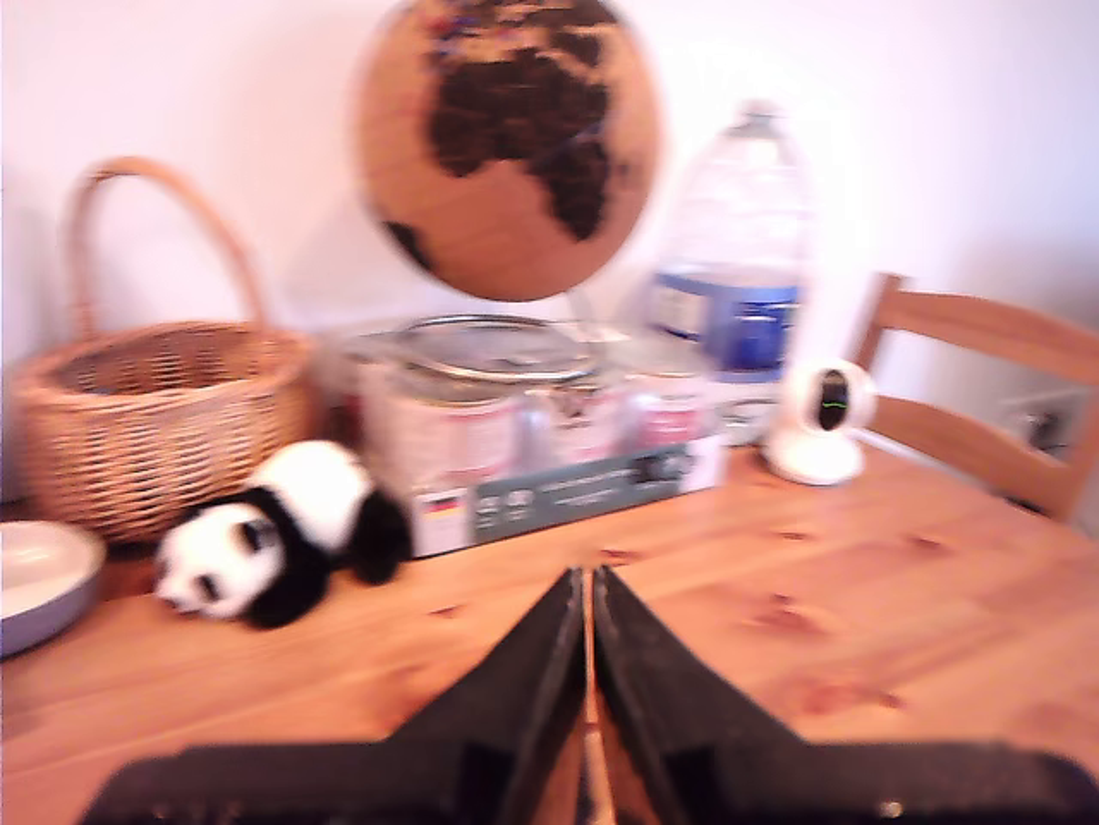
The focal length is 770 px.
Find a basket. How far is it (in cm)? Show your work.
Pixel: (146, 421)
Edge pixels: (21, 428), (251, 268)
Span in the image = sqrt((251 - 21)**2 + (428 - 268)**2) = 280 px
Real span ~ 20.6 cm
Distance from the camera = focal length * real span / span in the image = 770 * 20.6 / 280 = 56.7 cm
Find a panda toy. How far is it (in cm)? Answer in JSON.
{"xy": [253, 554], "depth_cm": 49.2}
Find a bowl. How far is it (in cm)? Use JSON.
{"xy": [52, 559], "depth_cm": 49.9}
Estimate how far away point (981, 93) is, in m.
1.009
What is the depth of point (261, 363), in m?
0.649
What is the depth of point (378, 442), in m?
0.593
